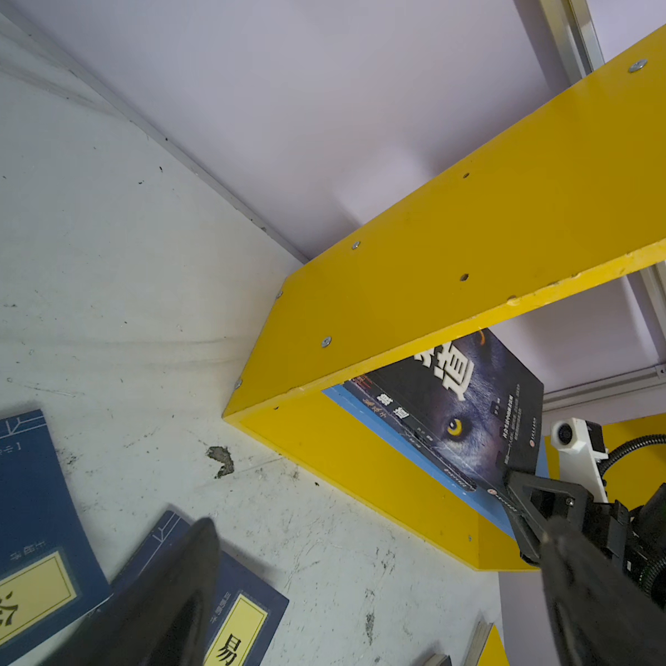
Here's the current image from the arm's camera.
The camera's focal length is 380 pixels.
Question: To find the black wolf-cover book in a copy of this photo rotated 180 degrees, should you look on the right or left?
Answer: left

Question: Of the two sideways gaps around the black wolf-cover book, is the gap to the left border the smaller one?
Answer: no

